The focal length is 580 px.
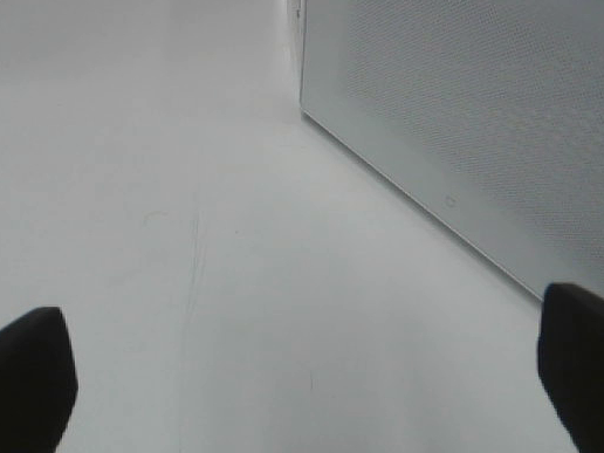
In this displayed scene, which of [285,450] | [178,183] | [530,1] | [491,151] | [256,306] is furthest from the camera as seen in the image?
[178,183]

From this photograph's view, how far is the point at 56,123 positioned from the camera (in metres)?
0.531

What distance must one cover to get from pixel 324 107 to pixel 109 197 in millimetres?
198

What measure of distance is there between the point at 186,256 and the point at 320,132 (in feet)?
0.588

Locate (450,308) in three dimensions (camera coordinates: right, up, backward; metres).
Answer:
(0.108, -0.059, -0.424)

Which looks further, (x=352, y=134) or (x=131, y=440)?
(x=352, y=134)

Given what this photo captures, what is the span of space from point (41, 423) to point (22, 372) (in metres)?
0.013

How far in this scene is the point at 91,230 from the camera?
456 millimetres

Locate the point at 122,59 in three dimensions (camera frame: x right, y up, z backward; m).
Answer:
(-0.186, 0.174, -0.595)

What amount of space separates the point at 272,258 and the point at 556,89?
23.0 cm

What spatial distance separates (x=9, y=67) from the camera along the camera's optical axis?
57.8 centimetres

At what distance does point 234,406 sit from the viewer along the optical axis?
37.3 centimetres

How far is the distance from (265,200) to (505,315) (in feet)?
0.676

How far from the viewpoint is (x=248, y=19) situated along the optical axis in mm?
652

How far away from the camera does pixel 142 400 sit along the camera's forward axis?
373mm

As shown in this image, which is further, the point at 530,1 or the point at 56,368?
the point at 530,1

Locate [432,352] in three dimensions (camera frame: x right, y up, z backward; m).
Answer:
(0.090, -0.086, -0.402)

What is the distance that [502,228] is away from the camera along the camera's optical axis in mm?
416

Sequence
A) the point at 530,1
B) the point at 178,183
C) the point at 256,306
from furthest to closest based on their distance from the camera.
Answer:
the point at 178,183
the point at 256,306
the point at 530,1

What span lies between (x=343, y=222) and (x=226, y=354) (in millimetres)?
143

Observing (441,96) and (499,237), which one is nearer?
(441,96)

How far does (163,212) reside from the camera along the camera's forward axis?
0.469 m

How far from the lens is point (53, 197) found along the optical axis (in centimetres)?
47.4
